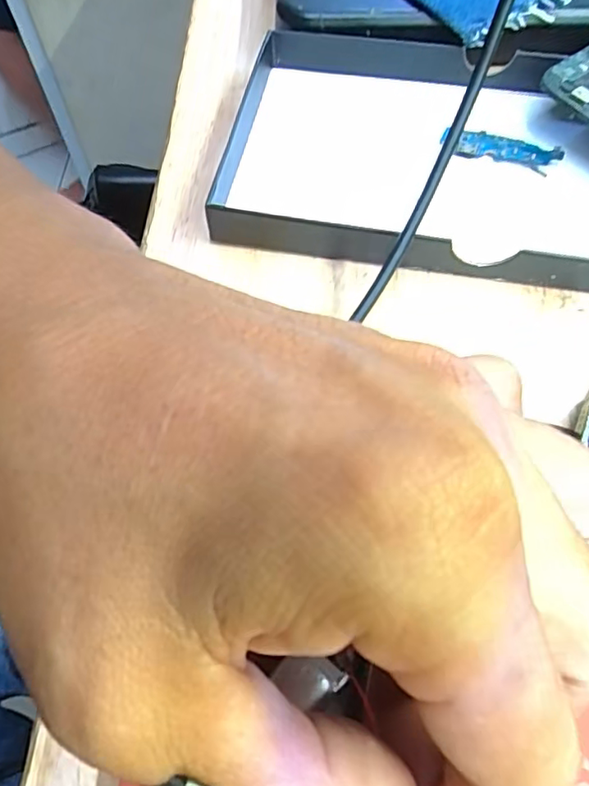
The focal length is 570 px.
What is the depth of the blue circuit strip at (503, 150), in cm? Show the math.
Edges: (459, 138), (562, 159)
Physical span ≈ 3.9 cm
Span in the image = √((562 − 459)² + (159 − 138)²) = 105 px
Depth = focal length × physical span / span in the image = 570 × 3.9 / 105 = 21.2 cm
